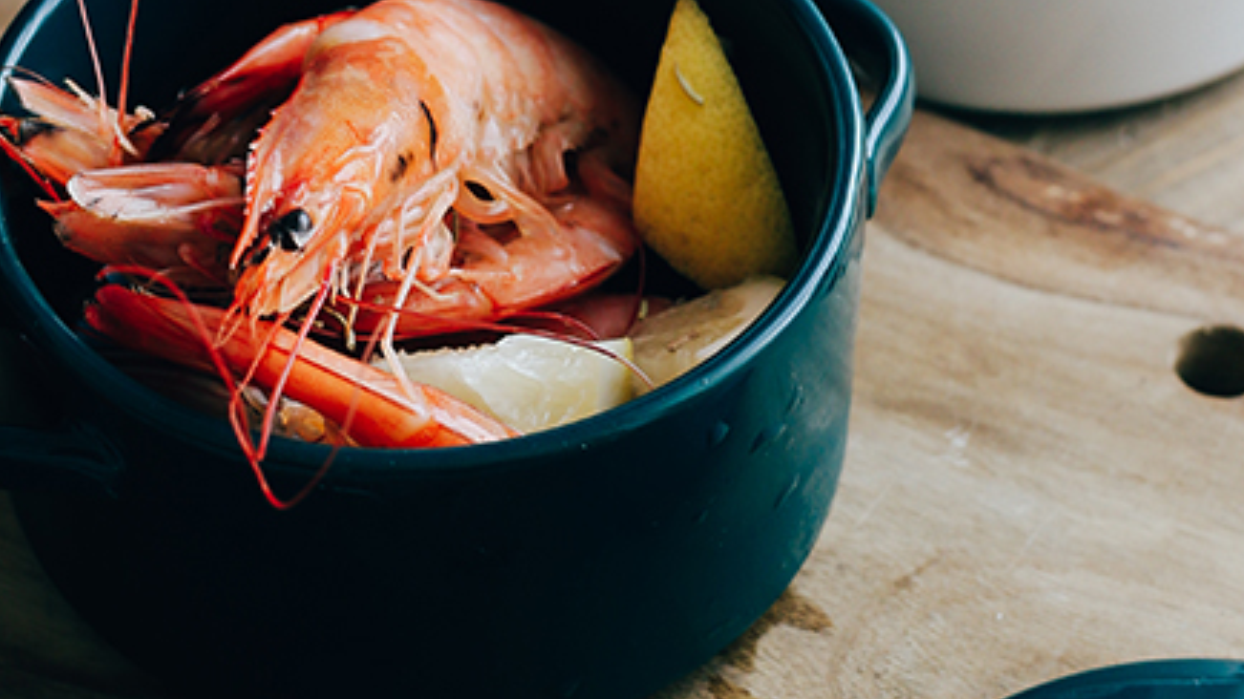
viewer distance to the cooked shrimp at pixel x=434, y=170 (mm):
444
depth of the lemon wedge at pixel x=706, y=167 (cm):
44.2
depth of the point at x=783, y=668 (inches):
17.7
